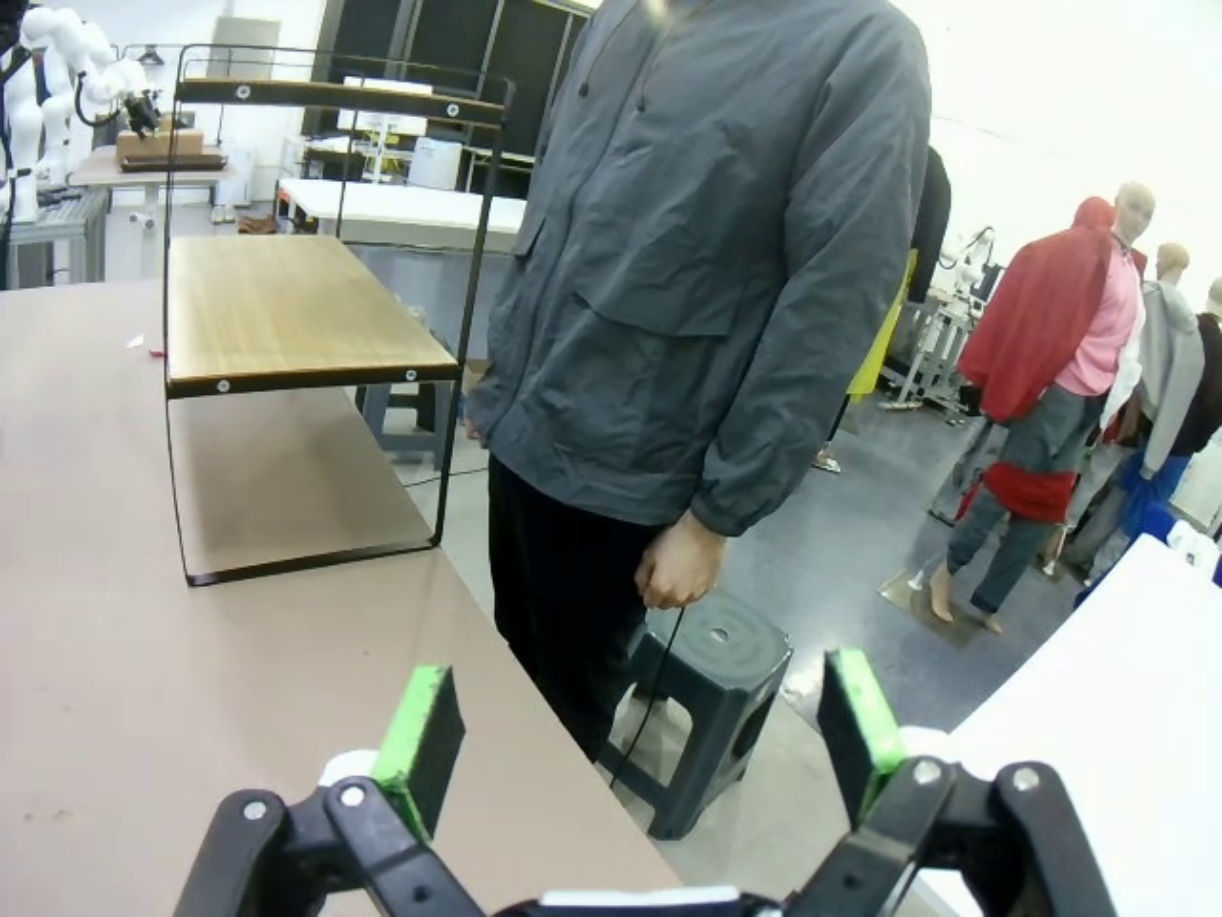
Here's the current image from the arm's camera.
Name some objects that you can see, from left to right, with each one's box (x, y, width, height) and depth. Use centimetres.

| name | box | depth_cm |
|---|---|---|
| cardboard box | [116, 128, 88, 34] | 188.6 |
| gray jacket | [472, 0, 458, 535] | 57.1 |
| gray plastic stool | [600, 592, 192, 249] | 119.2 |
| mannequin | [930, 183, 225, 451] | 183.9 |
| red jacket | [959, 197, 154, 227] | 182.3 |
| gray jacket | [1138, 281, 67, 195] | 222.9 |

